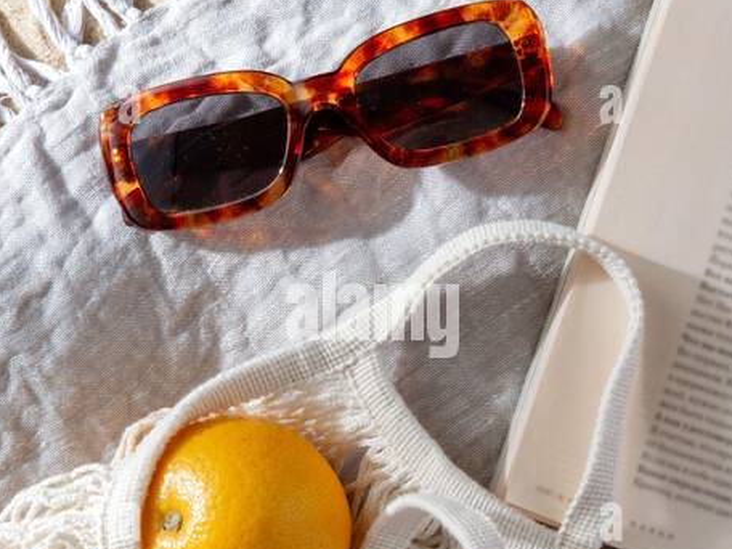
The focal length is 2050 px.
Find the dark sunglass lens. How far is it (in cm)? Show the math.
Location: (442, 87)
Edge pixels: (358, 113), (517, 66)
Size in the image = sqrt((517 - 358)**2 + (113 - 66)**2) = 166 px
True size ~ 5.2 cm
Depth = focal length * true size / size in the image = 2050 * 5.2 / 166 = 64.2 cm
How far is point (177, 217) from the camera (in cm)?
65.4
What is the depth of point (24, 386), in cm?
66.1
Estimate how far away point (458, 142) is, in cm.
65.7
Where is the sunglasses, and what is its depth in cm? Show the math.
Location: (302, 117)
Edge pixels: (106, 172), (548, 60)
Size in the image = sqrt((548 - 106)**2 + (172 - 60)**2) = 456 px
True size ~ 14.5 cm
Depth = focal length * true size / size in the image = 2050 * 14.5 / 456 = 65.2 cm
